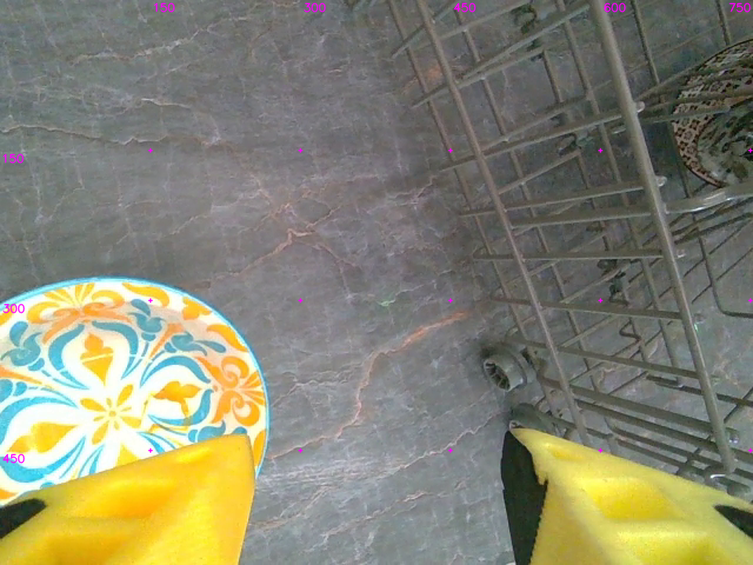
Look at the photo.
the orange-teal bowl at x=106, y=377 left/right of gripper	Left.
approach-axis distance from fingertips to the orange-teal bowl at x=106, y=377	0.099 metres.
